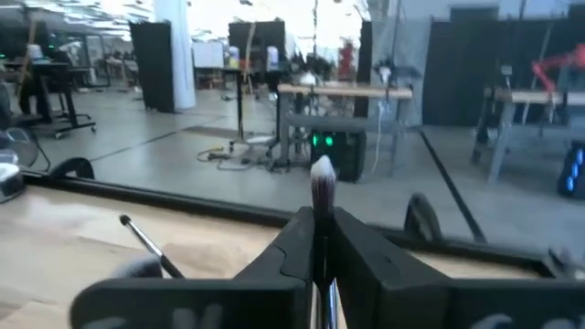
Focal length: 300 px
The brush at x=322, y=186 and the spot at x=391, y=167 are 10.1 ft apart.
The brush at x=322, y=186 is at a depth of 0.3 ft.
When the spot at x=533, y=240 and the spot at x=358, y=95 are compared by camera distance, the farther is the spot at x=358, y=95.
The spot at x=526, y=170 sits 10.4 ft from the camera.
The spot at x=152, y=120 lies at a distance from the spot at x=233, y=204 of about 16.8 ft.
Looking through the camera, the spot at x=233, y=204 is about 1.4 ft away.
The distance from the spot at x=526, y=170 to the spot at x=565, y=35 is 4.4 ft.
